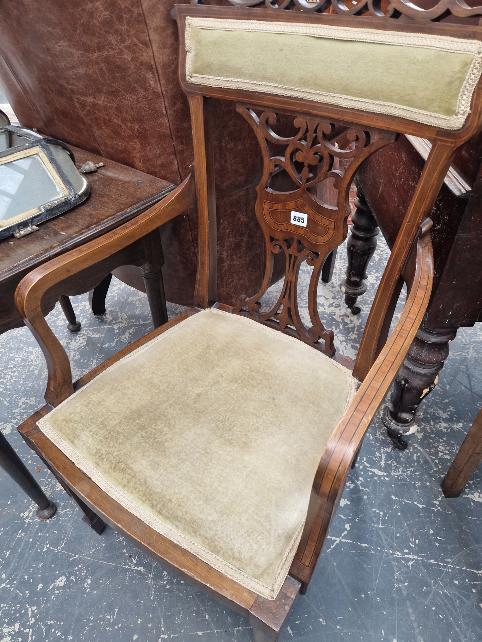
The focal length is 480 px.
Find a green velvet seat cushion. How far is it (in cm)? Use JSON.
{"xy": [211, 439], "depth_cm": 80.2}
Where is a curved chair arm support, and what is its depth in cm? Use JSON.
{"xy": [362, 414], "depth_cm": 60.5}
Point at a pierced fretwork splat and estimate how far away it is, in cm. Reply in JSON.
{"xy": [303, 207], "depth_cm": 88.5}
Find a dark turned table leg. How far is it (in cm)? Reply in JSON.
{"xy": [359, 252], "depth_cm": 148.7}
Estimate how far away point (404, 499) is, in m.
1.15
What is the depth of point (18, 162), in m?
0.98
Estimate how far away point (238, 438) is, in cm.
80.1
